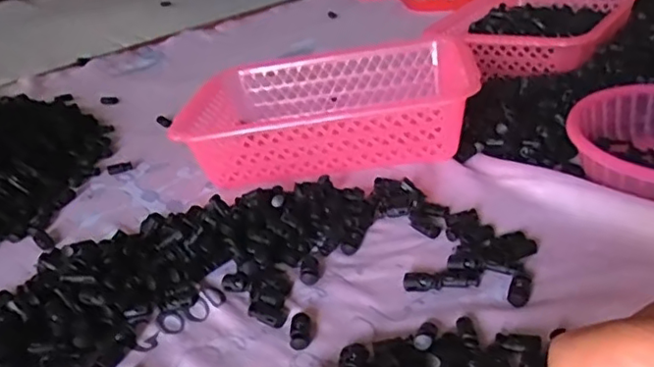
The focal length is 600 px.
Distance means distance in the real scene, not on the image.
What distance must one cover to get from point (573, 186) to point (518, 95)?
0.608 feet

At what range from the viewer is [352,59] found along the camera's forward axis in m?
0.709

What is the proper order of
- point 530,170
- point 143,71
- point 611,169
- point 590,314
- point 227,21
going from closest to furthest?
point 590,314 < point 611,169 < point 530,170 < point 143,71 < point 227,21

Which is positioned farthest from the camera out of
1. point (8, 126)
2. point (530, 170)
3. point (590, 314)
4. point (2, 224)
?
point (8, 126)

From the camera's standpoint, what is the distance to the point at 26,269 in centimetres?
52.8

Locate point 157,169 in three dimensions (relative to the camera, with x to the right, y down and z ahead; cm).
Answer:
(-19.1, -1.6, 67.4)

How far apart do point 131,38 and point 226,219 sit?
2.725 feet

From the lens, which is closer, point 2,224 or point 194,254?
point 194,254

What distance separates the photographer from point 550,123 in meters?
0.601

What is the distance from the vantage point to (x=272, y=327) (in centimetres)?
42.3

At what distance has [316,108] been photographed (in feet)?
2.390

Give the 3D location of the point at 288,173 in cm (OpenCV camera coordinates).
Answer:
(-3.8, -1.0, 59.3)

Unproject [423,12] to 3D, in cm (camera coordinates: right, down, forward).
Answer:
(18.1, -32.0, 111.5)

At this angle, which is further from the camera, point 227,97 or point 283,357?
point 227,97

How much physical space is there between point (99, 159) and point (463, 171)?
421 millimetres

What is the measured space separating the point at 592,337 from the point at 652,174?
0.316 m

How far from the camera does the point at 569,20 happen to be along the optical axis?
82.3 centimetres

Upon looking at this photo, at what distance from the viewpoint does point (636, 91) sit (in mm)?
557

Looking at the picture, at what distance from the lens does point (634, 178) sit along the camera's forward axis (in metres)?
0.448

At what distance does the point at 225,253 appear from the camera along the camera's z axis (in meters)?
0.498

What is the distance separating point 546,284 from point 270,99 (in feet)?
1.376

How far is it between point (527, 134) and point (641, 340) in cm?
44.6

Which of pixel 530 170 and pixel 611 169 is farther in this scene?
pixel 530 170
